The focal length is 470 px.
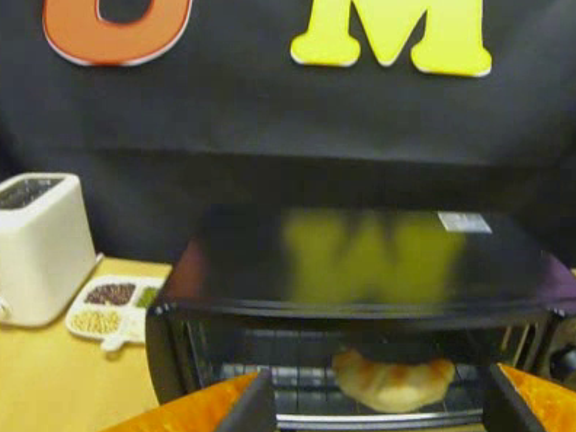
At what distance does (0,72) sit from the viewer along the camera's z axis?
26.02 inches

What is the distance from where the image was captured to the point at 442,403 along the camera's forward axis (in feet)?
1.09

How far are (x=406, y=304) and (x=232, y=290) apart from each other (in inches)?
4.34

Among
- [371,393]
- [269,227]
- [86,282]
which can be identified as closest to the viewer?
[371,393]

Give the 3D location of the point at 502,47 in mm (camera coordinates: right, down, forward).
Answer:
(349, -322, 669)

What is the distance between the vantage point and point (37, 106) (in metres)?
0.69

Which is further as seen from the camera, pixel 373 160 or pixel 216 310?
pixel 373 160

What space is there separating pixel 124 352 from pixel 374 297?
32.9 centimetres

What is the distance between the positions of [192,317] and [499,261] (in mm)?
230

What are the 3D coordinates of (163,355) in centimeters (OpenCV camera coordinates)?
(-8.5, 10.3, 28.6)

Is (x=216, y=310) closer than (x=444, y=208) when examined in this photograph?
Yes

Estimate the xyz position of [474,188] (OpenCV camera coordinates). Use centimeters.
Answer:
(30.6, -5.0, 72.1)

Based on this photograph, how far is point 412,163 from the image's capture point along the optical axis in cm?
71.6

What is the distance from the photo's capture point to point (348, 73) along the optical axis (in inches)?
27.11

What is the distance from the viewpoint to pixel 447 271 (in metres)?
0.32

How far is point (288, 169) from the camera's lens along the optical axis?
2.392ft

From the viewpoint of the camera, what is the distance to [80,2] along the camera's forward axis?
0.65m

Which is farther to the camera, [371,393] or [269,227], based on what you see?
[269,227]

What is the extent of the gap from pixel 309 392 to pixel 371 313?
14.6 cm

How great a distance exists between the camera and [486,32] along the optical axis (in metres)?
0.66

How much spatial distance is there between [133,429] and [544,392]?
11.8cm

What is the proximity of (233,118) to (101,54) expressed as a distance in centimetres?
25.9

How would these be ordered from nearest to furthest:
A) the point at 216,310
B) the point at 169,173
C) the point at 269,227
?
the point at 216,310 < the point at 269,227 < the point at 169,173
